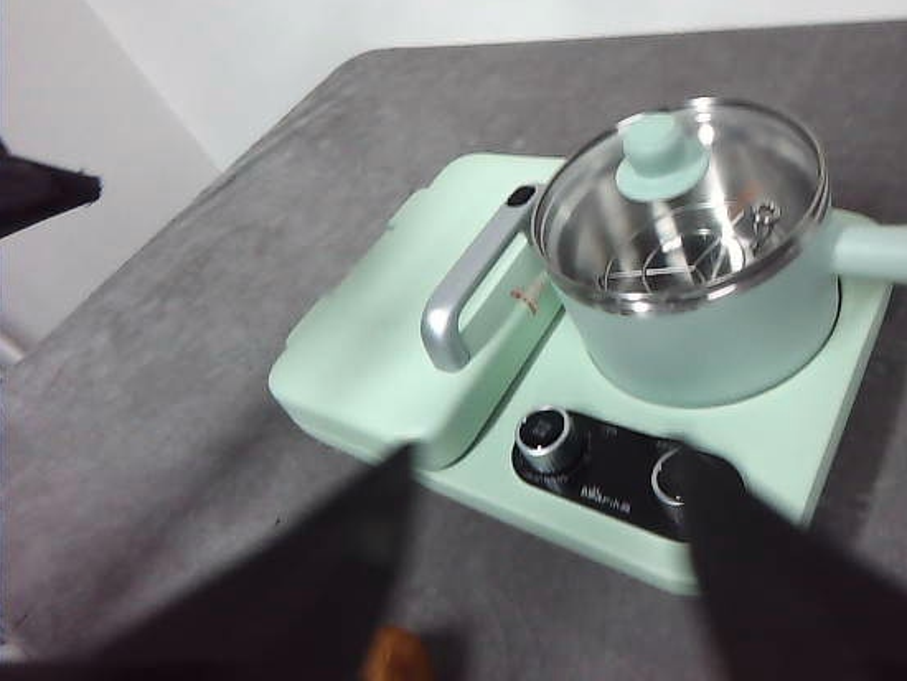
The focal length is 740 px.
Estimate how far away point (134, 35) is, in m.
1.41
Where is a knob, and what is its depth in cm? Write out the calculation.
Location: (549, 442)
Endpoints: (533, 413), (564, 469)
Size in pixels = sqrt((564 - 533)**2 + (469 - 413)**2) = 64 px
Actual size ~ 3.6 cm
Distance from the camera = focal length * actual size / size in pixels = 740 * 3.6 / 64 = 41.6 cm
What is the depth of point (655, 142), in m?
0.36
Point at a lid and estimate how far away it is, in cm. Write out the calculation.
Location: (693, 201)
Endpoints: (542, 251), (822, 158)
Size in pixels = sqrt((822 - 542)**2 + (251 - 158)**2) = 295 px
Actual size ~ 15.2 cm
Distance from the camera = focal length * actual size / size in pixels = 740 * 15.2 / 295 = 38.1 cm
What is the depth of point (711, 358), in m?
0.37
